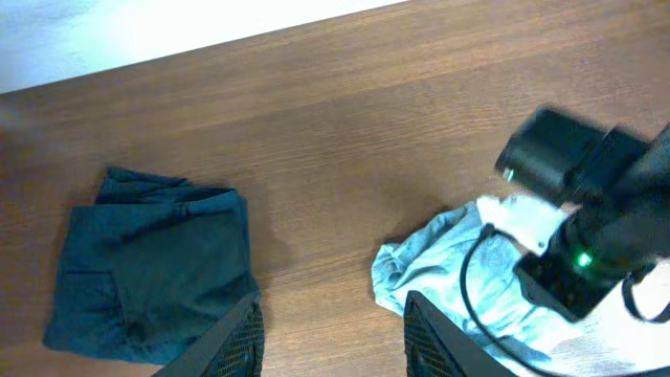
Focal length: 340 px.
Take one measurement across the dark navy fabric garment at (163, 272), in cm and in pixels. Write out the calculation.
True size ≈ 28.4 cm
Edge pixels: (62, 252), (257, 291)
Apparent size = √((257 - 62)² + (291 - 252)²) = 199 px
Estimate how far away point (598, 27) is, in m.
0.535
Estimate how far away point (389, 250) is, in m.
0.477
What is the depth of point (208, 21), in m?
0.531
